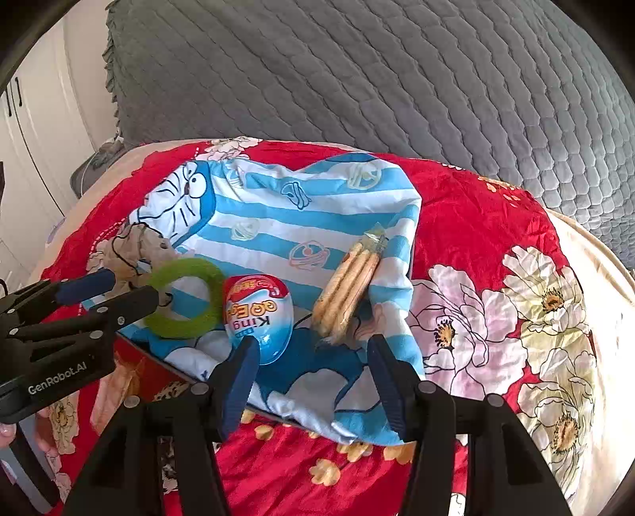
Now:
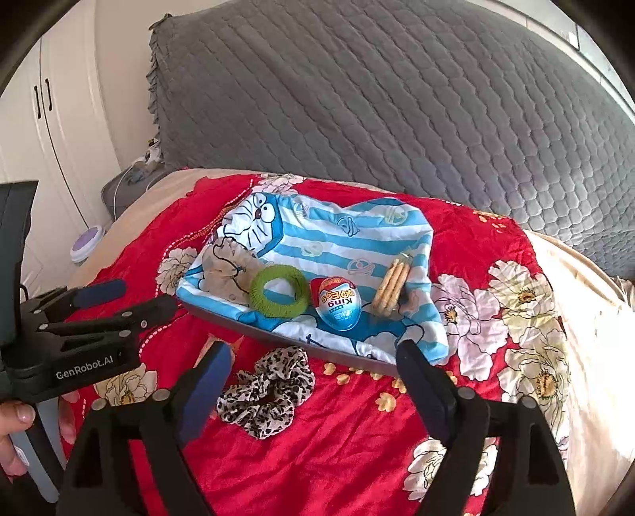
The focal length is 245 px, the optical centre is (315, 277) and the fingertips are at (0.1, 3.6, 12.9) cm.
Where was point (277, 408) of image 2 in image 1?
[170, 466]
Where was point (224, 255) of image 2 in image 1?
[125, 249]
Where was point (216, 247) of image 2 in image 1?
[117, 240]
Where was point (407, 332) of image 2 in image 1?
[363, 376]
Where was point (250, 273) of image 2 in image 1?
[153, 271]
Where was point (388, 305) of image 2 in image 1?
[334, 327]
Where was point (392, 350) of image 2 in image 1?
[328, 411]
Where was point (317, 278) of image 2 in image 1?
[235, 277]
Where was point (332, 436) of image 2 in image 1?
[249, 503]
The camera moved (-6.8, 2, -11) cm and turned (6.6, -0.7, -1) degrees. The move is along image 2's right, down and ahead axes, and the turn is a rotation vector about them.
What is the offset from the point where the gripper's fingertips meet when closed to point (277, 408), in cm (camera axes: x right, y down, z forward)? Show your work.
In image 1: (170, 466)
Lens distortion: too large to triangulate
Depth ≈ 20.5 cm
Right of the camera ≈ -3.6 cm
Down from the camera ≈ 12.4 cm
From the fingertips = (right, down, depth) − fingertips = (-3.6, 12.4, 20.5) − (0.1, 3.6, 12.9) = (-3.7, 8.8, 7.6) cm
Would the fingertips close on that exact spot? no
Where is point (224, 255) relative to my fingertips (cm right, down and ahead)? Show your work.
In image 1: (125, 249)
Lens distortion: too large to triangulate
Depth ≈ 30.0 cm
Right of the camera ≈ -11.8 cm
Down from the camera ≈ -2.9 cm
From the fingertips = (right, down, depth) − fingertips = (-11.8, -2.9, 30.0) − (0.1, 3.6, 12.9) = (-11.9, -6.5, 17.1) cm
Would the fingertips close on that exact spot? no
